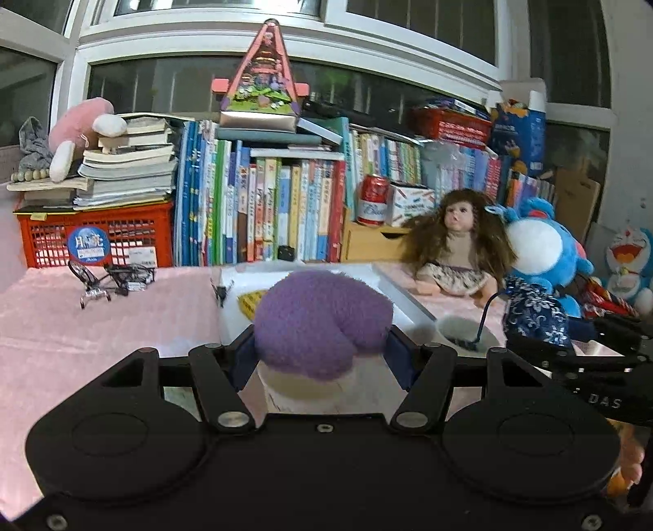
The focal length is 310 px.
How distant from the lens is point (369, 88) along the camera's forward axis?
836 millimetres

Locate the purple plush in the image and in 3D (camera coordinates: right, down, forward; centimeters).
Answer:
(323, 317), at (-0.1, 2.6, 13.1)

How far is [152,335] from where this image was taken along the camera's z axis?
0.36 m

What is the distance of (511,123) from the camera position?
71.3cm

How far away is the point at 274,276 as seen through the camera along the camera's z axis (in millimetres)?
543

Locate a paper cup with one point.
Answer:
(302,394)

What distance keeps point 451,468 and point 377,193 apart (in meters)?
0.64

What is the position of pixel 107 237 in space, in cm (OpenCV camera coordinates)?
(-42.5, -3.9, 48.5)

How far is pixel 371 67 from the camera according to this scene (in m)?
0.73

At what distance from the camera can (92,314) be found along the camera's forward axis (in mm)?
367

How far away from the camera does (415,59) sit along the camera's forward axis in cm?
73.8

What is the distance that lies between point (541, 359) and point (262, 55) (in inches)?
28.70

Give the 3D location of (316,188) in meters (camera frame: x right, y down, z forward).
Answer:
(-0.018, -0.149, 0.657)

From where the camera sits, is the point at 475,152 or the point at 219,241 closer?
the point at 219,241

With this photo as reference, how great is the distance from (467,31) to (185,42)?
0.97m

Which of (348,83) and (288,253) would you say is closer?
(288,253)

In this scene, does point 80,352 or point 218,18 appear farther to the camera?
point 218,18

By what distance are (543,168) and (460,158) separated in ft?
1.17

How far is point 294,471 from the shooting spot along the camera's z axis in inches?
1.78
